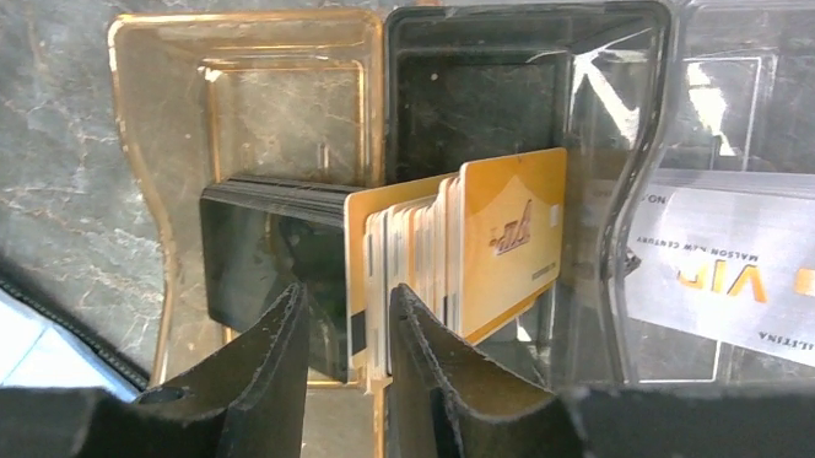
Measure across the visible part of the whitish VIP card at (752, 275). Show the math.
Actual span ≈ 5.3 cm
Edges: (746, 346), (759, 196)
Span in the image = √((759 - 746)² + (346 - 196)²) = 151 px
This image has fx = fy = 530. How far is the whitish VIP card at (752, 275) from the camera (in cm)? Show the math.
Depth = focal length × actual span / span in the image = 530 × 5.3 / 151 = 18.6 cm
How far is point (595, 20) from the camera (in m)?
0.156
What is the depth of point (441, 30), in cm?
16.2
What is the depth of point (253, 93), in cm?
21.9
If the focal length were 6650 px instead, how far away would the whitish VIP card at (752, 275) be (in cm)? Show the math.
Depth = focal length × actual span / span in the image = 6650 × 5.3 / 151 = 233.4 cm
